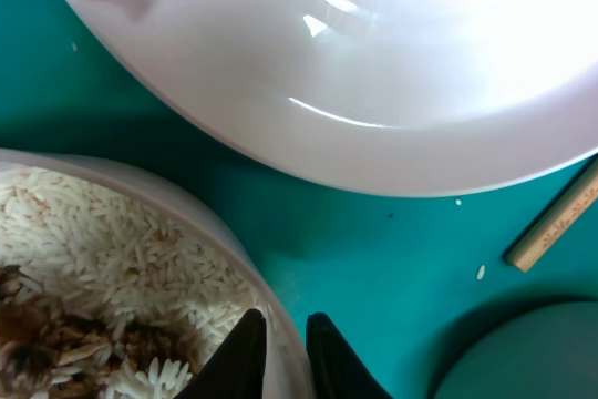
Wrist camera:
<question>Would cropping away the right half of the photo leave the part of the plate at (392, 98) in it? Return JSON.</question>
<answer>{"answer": "no"}</answer>
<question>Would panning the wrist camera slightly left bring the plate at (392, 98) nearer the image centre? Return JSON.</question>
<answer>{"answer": "no"}</answer>
